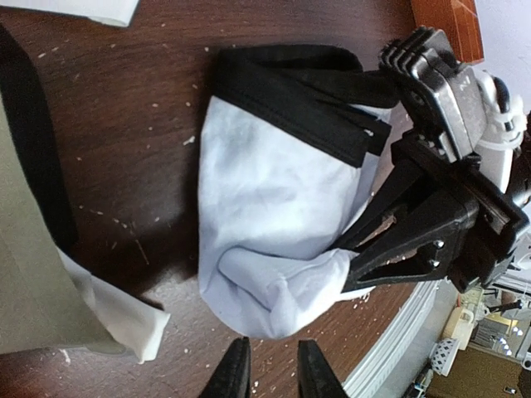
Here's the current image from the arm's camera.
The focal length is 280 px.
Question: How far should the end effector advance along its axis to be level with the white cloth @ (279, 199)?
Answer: Approximately 5.1 cm.

